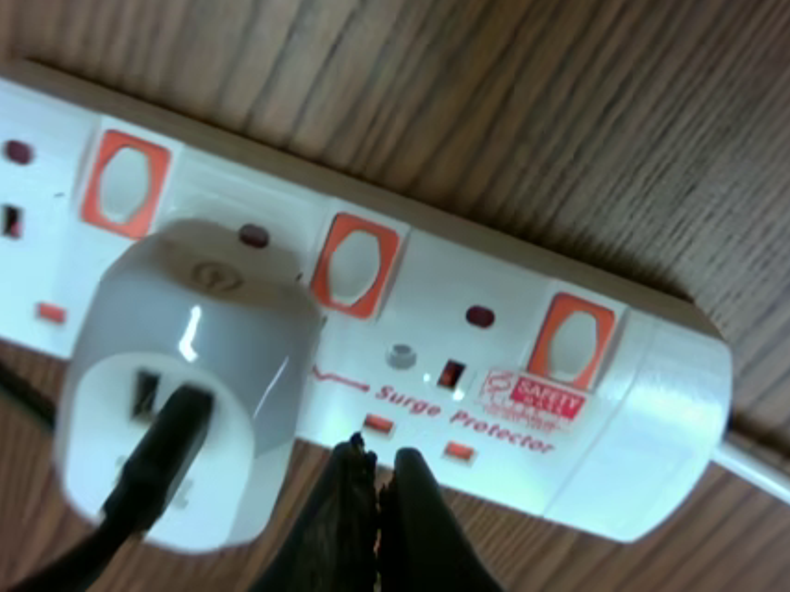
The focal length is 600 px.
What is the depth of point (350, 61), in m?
0.14
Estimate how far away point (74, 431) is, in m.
0.12
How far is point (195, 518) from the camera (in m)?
0.13
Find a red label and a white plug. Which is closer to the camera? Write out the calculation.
Red label: pixel (533, 394), depth ~ 14.5 cm
White plug: pixel (200, 320), depth ~ 10.8 cm
Compare the depths: 10.8 < 14.5
Closer to the camera: white plug
